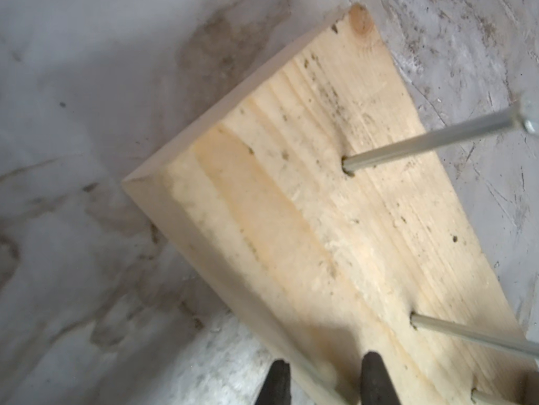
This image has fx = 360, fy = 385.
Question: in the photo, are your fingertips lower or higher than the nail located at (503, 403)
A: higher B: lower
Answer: A

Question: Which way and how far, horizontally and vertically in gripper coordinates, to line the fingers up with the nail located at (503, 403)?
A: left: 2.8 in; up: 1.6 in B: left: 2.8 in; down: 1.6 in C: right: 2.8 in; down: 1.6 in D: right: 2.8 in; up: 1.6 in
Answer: C

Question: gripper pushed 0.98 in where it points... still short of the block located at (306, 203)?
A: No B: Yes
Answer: A

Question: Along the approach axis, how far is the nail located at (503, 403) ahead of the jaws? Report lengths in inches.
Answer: 0.8 in.

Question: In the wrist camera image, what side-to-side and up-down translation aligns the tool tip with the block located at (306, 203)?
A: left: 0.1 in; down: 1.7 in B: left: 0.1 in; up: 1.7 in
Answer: B

